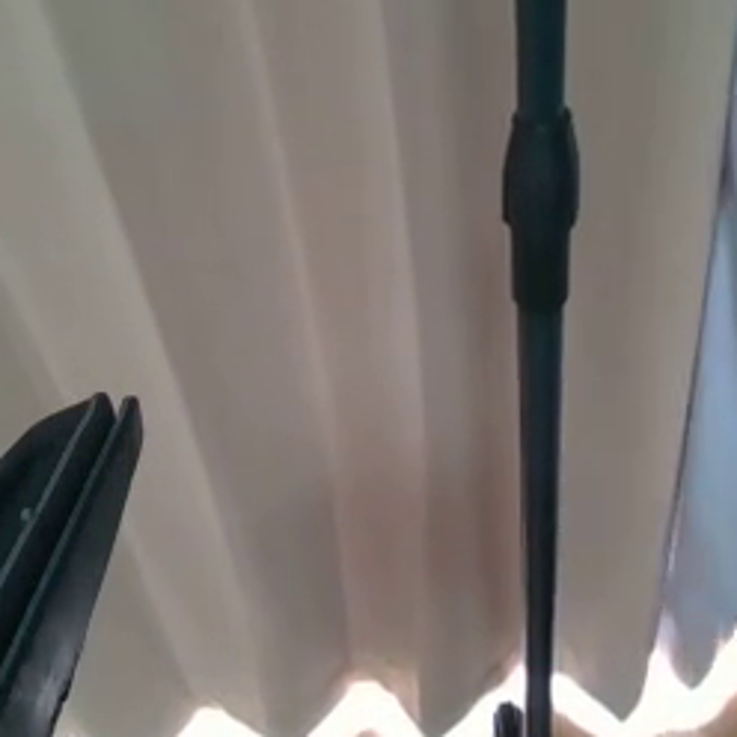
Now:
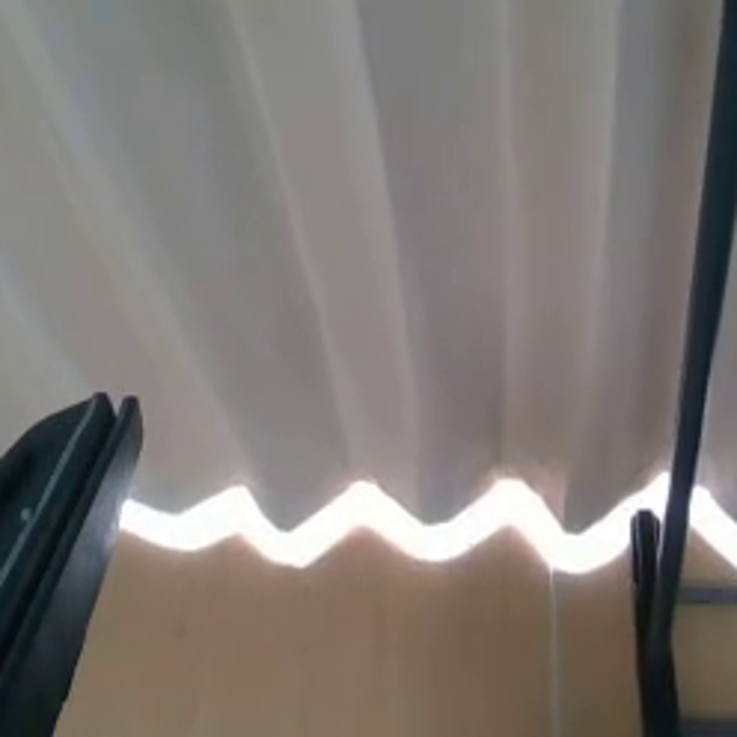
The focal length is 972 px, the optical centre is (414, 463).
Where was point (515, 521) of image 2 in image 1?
[374, 725]
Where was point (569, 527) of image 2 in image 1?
[427, 731]
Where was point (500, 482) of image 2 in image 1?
[354, 687]
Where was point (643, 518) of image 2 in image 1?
[504, 711]
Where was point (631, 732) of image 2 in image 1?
out of view
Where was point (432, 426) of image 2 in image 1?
[276, 648]
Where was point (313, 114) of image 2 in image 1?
[111, 372]
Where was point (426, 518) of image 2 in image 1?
out of view
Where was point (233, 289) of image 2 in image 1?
hidden
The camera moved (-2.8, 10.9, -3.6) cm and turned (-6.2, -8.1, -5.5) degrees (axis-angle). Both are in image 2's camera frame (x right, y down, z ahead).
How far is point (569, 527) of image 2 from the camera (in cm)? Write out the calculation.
Match in image 1: (427, 731)
Lens distortion: small
With the camera's turn undone = (427, 731) rotated by (6.2, 8.1, 5.5) degrees = (543, 629)
Shift in y = 629 - 527 = 102 px
Pixels from centre = 629 - 463 = 166 px
Depth = (focal length * move down - pixels from centre * move ahead) / shift = (972 * 10.9 - 166 * (-3.6)) / 102 = (10594.8 - (-597.6)) / 102 = 11192.4 / 102 = 109.7 cm
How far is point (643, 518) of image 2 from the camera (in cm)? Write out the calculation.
Match in image 1: (504, 711)
Lens distortion: small
With the camera's turn undone = (504, 711) rotated by (6.2, 8.1, 5.5) degrees = (622, 620)
Shift in y = 620 - 518 = 102 px
Pixels from centre = 620 - 463 = 157 px
Depth = (focal length * move down - pixels from centre * move ahead) / shift = (972 * 10.9 - 157 * (-3.6)) / 102 = (10594.8 - (-565.2)) / 102 = 11160 / 102 = 109.4 cm
